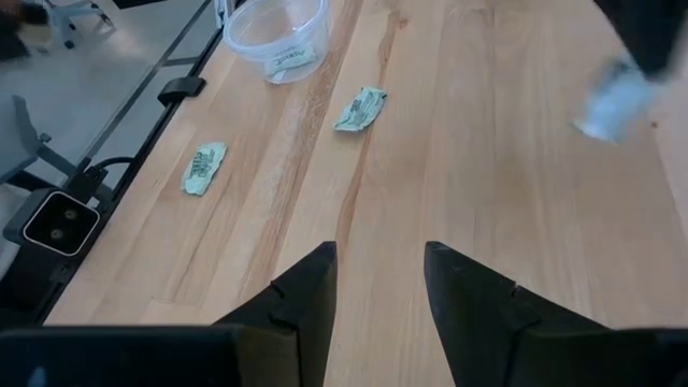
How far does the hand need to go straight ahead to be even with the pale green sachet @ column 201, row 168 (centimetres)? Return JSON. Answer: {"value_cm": 20.4}
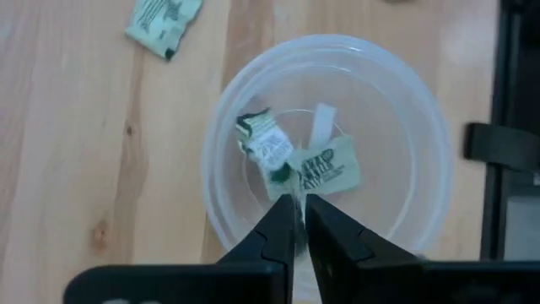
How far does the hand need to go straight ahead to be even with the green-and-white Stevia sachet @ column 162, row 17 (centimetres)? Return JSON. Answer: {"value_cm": 5.8}
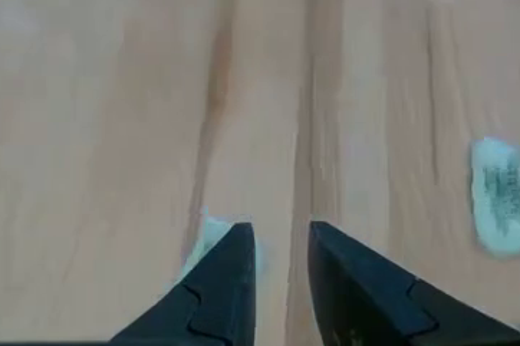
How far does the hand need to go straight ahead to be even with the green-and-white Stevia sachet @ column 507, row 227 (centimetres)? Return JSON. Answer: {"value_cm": 9.5}
